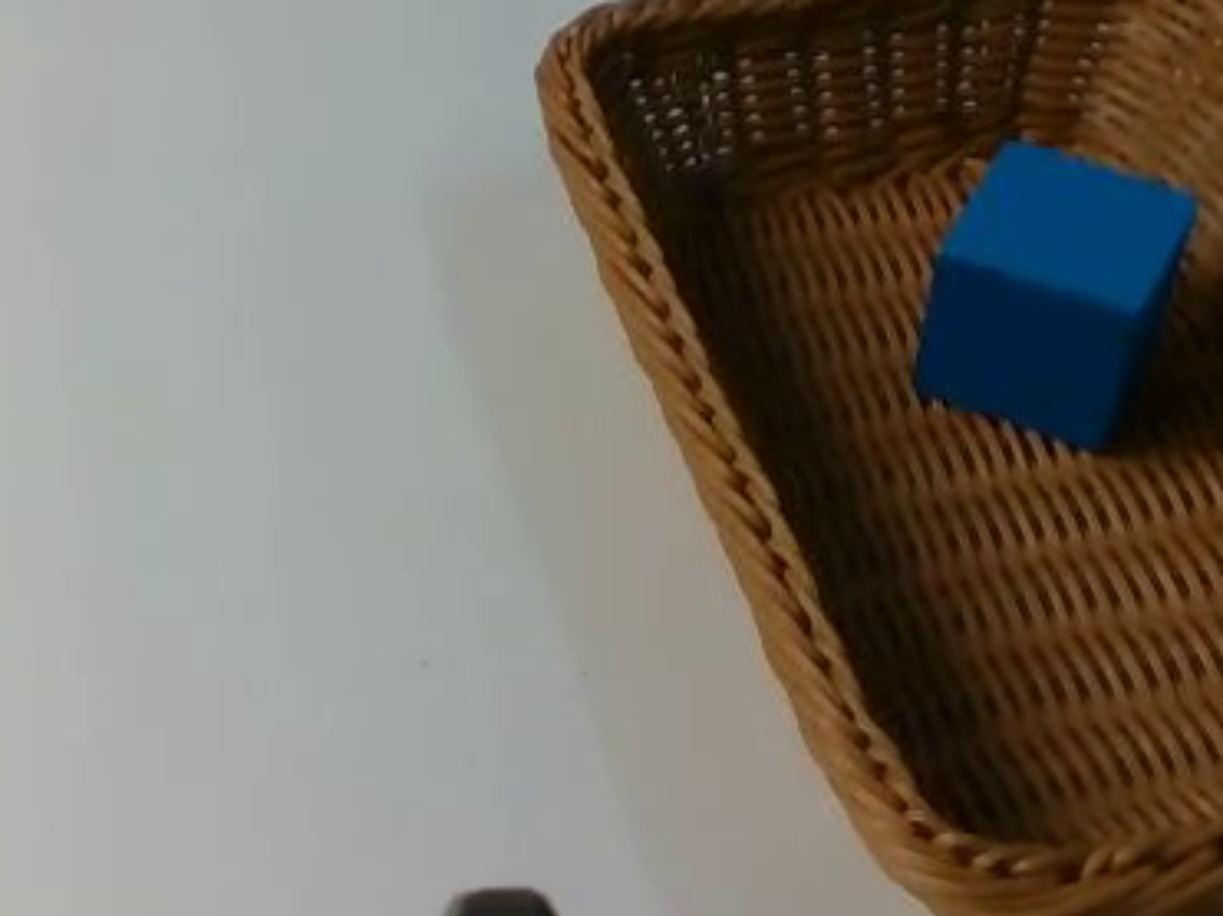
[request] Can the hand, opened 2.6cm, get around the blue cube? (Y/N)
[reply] N
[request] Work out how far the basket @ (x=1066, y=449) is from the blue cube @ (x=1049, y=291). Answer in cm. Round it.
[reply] 5cm
